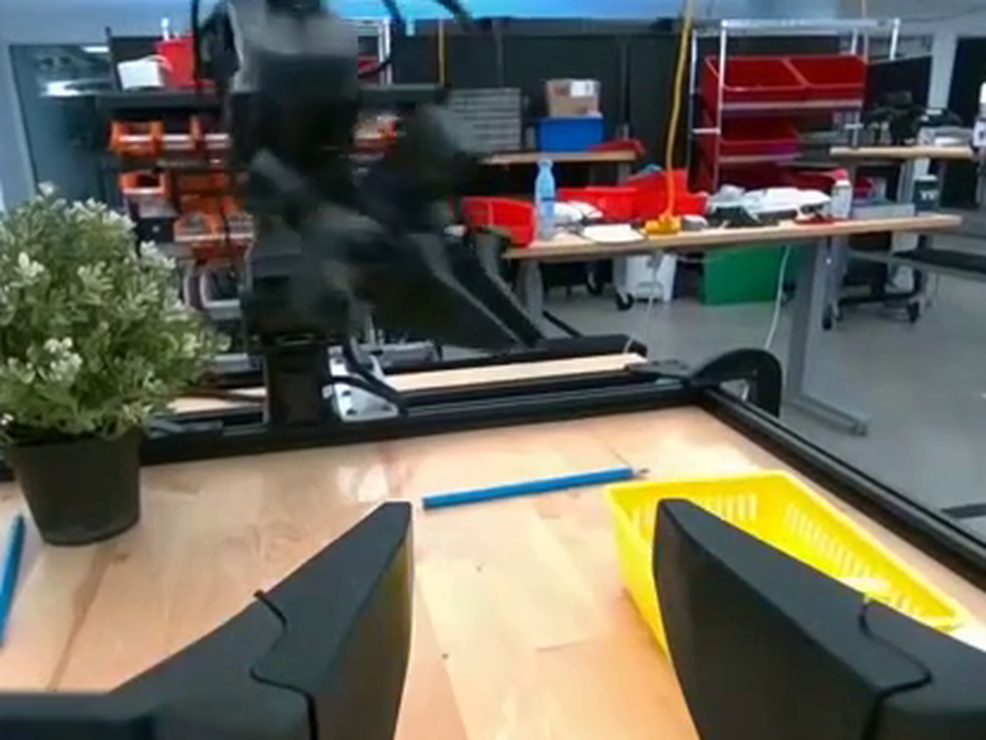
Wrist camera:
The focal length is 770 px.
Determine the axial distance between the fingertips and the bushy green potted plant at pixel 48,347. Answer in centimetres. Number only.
31.4

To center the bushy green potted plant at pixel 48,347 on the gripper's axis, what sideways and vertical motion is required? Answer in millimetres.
left: 241 and down: 68

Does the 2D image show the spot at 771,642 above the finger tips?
no

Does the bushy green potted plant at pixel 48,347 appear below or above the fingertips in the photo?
above

